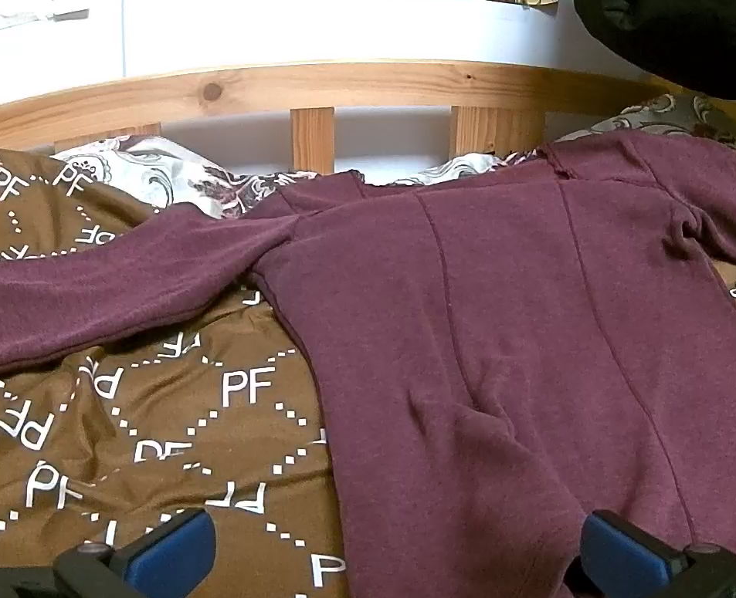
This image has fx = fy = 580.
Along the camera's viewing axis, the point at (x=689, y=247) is sixteen inches out.
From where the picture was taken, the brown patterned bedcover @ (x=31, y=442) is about eleven inches away.
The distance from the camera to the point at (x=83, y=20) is twenty-one inches.
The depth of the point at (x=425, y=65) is twenty-four inches.
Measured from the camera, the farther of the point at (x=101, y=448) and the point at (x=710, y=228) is the point at (x=710, y=228).
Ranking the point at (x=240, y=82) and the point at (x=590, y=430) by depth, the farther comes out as the point at (x=240, y=82).
